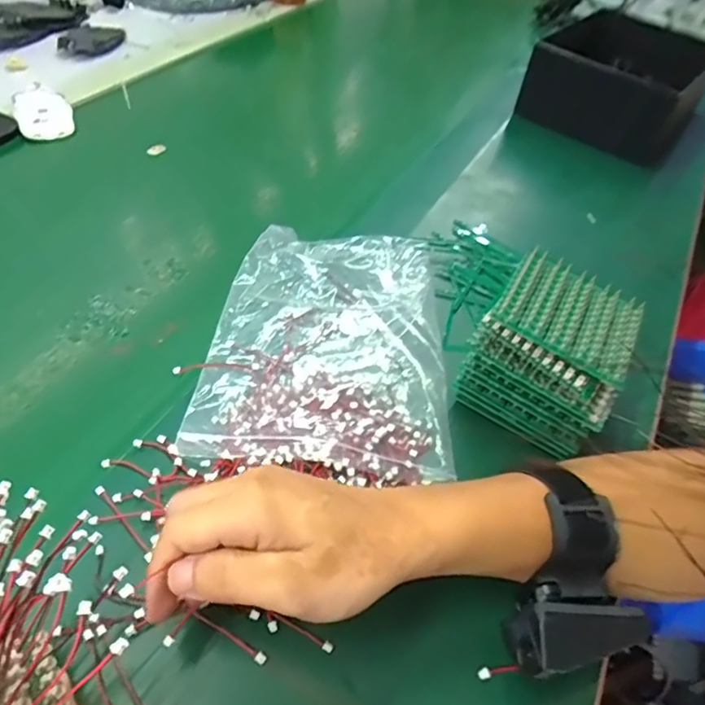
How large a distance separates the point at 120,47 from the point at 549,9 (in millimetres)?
703

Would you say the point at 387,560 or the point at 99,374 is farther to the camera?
the point at 99,374

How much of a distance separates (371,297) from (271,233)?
0.11 metres

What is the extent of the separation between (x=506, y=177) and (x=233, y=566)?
539mm

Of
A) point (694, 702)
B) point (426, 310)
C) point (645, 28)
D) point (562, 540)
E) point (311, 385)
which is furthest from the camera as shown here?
point (645, 28)

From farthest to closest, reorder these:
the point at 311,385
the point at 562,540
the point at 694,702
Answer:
the point at 694,702 > the point at 311,385 > the point at 562,540

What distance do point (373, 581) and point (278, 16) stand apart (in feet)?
3.35

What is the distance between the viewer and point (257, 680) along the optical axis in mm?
274

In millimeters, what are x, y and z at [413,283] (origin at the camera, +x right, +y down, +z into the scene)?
(52, -59, 478)

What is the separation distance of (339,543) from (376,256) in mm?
302

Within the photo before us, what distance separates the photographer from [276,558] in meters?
0.24

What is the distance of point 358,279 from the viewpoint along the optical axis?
1.522 feet

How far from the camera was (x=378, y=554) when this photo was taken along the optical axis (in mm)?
246

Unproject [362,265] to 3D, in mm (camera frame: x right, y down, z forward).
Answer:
(9, -74, 480)

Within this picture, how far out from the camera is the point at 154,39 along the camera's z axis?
838mm

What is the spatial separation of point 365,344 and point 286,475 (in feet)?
0.59

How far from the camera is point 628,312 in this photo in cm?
37.0

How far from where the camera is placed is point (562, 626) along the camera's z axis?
0.26m

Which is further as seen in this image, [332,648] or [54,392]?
[54,392]

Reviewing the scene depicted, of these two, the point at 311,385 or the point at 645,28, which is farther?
the point at 645,28

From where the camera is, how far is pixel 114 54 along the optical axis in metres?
0.79

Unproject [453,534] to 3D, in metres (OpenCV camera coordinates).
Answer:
(0.047, 0.084, 0.258)

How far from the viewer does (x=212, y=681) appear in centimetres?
27.2
